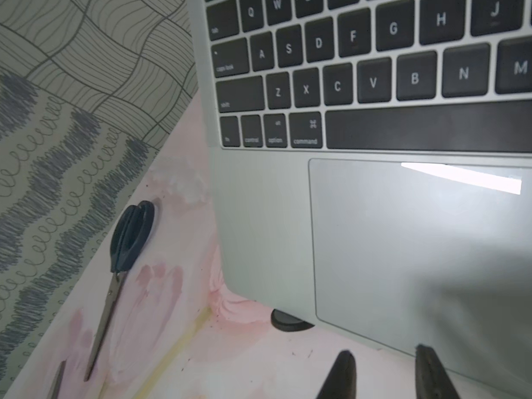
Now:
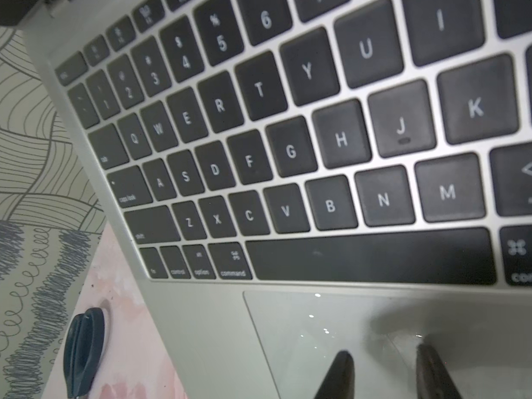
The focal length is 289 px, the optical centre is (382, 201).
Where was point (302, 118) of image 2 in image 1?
[411, 0]
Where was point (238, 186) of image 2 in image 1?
[336, 59]
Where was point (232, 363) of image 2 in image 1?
[284, 229]
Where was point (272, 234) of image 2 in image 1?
[353, 104]
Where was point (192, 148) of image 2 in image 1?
[303, 23]
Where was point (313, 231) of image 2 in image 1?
[392, 102]
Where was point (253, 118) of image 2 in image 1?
out of view
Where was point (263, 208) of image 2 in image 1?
[353, 79]
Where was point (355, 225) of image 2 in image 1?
[432, 96]
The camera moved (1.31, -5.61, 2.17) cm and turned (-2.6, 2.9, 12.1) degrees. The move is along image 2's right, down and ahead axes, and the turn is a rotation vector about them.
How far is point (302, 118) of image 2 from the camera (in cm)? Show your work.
Same point in image 1: (411, 0)
Lens distortion: small, but non-square pixels can throw off triangulation
Estimated depth ~ 8.8 cm
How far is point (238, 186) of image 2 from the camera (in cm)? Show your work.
Same point in image 1: (336, 59)
Lens distortion: small, but non-square pixels can throw off triangulation
Estimated depth ~ 10.7 cm
